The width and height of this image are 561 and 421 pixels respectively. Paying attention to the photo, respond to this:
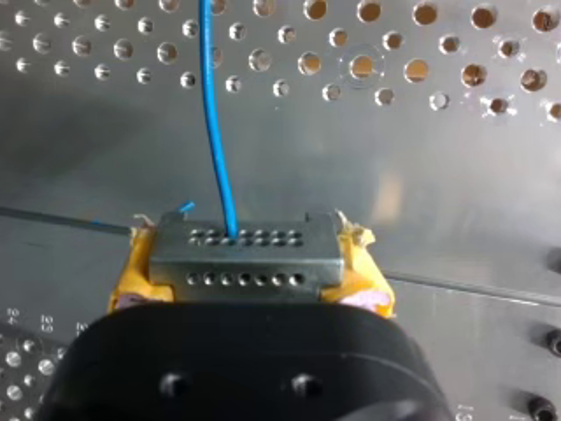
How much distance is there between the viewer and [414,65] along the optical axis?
20.2cm

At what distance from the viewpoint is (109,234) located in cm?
24.3

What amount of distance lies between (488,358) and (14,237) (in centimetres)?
22.3

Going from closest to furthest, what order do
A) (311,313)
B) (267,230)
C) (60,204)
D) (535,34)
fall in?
(311,313) < (267,230) < (535,34) < (60,204)

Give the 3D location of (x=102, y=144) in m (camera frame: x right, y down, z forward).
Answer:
(-0.081, -0.030, 0.236)

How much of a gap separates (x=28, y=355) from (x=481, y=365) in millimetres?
218

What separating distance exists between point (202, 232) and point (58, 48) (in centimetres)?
15.3

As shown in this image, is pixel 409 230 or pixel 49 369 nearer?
pixel 409 230

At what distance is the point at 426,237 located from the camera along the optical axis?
0.212 m

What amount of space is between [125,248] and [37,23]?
0.107 metres

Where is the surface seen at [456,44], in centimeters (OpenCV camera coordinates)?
(6.4, -6.0, 19.9)

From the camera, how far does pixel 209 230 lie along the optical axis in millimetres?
127

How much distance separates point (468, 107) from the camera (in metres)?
0.201

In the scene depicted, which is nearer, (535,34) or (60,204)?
(535,34)

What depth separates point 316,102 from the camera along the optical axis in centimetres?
21.2

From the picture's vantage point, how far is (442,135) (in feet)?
0.671

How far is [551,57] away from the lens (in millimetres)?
193

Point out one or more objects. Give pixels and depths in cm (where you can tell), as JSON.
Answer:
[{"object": "blue cable", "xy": [214, 113]}, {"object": "grey metal connector", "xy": [242, 255], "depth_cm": 11.9}]
